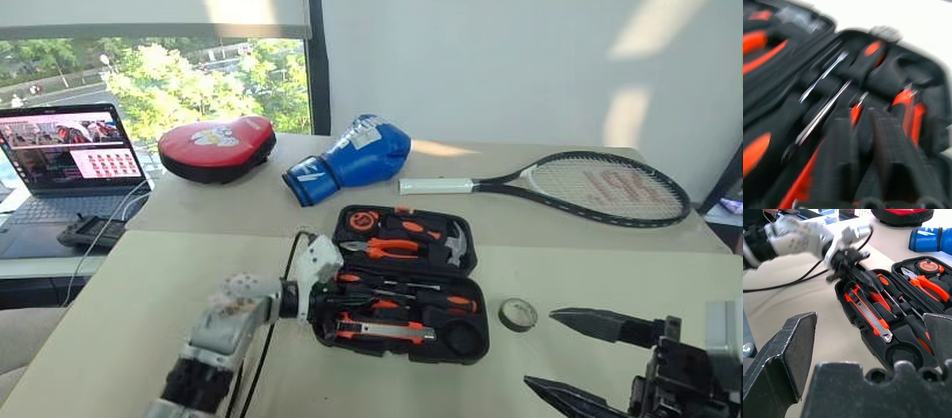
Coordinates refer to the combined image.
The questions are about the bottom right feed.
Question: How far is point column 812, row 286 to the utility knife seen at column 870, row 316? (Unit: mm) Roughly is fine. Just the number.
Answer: 170

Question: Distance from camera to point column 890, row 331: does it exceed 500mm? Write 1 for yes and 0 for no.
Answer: 0

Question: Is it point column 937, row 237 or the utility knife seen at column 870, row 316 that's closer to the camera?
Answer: utility knife seen at column 870, row 316

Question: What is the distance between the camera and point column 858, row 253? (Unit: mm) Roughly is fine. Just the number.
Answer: 315

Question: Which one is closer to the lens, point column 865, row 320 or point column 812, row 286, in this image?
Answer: point column 865, row 320

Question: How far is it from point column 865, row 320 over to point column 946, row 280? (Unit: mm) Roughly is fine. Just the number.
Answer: 206

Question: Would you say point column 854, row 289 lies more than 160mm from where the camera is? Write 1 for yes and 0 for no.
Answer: 1

